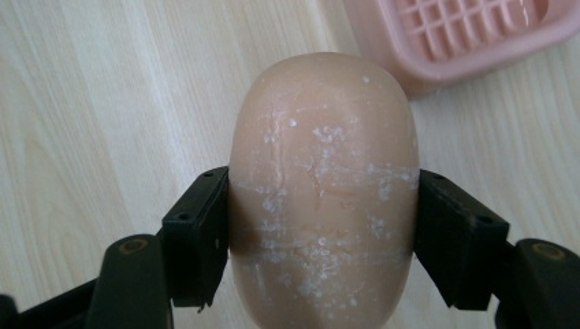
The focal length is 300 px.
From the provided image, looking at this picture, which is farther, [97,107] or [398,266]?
[97,107]

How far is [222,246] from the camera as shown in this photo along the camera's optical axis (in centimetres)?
8.2

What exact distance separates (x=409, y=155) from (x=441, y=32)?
82 millimetres

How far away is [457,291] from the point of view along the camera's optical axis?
7.0cm

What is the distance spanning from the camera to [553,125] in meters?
0.149

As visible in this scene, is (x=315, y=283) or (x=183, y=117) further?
(x=183, y=117)

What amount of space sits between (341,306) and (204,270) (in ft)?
0.115

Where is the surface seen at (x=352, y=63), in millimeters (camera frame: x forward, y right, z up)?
(79, 17, 27)

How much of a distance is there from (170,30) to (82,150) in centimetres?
7.6

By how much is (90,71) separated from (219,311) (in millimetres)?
140

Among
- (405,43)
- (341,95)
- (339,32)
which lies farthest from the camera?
(339,32)

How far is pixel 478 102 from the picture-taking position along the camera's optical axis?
149 mm

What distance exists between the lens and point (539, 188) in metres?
0.150

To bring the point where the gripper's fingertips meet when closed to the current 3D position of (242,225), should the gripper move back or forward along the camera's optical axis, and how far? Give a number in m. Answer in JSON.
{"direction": "back", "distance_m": 0.031}

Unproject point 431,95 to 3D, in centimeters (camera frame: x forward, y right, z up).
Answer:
(14.9, 7.1, 3.5)

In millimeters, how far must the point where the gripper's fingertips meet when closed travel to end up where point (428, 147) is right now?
74

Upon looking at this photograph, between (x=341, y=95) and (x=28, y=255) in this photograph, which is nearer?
(x=341, y=95)

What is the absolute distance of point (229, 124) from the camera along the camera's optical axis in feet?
0.495

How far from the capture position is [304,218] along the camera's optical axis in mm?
74

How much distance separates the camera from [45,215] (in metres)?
0.154

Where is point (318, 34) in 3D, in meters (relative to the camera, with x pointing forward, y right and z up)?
(0.148, 0.014, 0.064)

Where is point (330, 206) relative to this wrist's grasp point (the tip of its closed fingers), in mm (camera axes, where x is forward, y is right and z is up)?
(-39, 1, -4)

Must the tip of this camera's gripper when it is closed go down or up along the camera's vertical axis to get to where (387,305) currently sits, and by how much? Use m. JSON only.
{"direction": "down", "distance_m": 0.032}

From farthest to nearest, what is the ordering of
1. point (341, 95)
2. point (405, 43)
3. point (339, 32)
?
point (339, 32) > point (405, 43) > point (341, 95)

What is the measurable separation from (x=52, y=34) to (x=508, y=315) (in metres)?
0.212

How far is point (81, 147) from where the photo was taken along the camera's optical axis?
0.499 ft

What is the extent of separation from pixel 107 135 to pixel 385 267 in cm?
14.6
